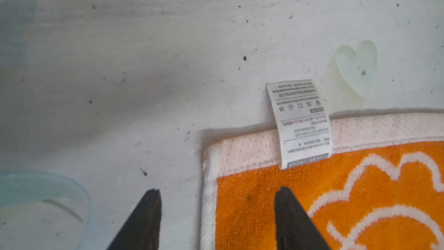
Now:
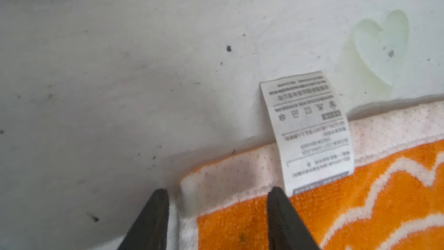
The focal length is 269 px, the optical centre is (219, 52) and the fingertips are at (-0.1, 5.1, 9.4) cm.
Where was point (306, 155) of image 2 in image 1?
[297, 137]
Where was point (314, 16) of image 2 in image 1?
[306, 40]
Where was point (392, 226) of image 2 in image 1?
[365, 210]
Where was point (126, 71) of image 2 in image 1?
[174, 68]
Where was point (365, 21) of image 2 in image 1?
[344, 47]
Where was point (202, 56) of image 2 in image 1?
[226, 62]
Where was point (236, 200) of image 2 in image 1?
[245, 168]
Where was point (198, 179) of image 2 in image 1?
[220, 148]
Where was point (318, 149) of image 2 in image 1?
[306, 134]
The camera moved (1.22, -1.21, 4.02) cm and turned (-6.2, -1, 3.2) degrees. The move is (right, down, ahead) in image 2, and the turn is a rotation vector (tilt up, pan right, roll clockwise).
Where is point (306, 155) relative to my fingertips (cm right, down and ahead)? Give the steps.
Match in image 1: (297, 137)
Lens distortion: small
With the camera's turn undone = (297, 137) rotated by (6.2, 1, -3.2) degrees = (304, 102)
Parallax in y = 102 - 155 = -53 px
Pixels from centre = 102 - 52 = 50 px
Depth = (focal length × move down - pixels from centre × move ahead) / parallax = (269 × (-1.21) - 50 × 4.02) / (-53) = (-325.49 - 201) / (-53) = -526.49 / (-53) = 9.9 cm
Right of the camera ≈ 3.2 cm
Down from the camera ≈ 3.6 cm
Offset = (right, down, depth) - fingertips = (3.2, 3.6, 9.9) - (-0.1, 5.1, 9.4) = (3.3, -1.5, 0.5) cm
Between the fingers? maybe
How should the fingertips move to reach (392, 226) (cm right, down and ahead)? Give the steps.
Match in image 1: (365, 210)
Lens distortion: small
With the camera's turn undone = (365, 210) rotated by (6.2, 1, -3.2) degrees = (371, 166)
Parallax in y = 166 - 226 = -60 px
Pixels from centre = 166 - 52 = 114 px
Depth = (focal length × move down - pixels from centre × move ahead) / parallax = (269 × (-1.21) - 114 × 4.02) / (-60) = (-325.49 - 458.28) / (-60) = -783.77 / (-60) = 13.1 cm
Right of the camera ≈ 8.5 cm
Down from the camera ≈ 7.9 cm
Offset = (right, down, depth) - fingertips = (8.5, 7.9, 13.1) - (-0.1, 5.1, 9.4) = (8.6, 2.8, 3.7) cm
Between the fingers? no
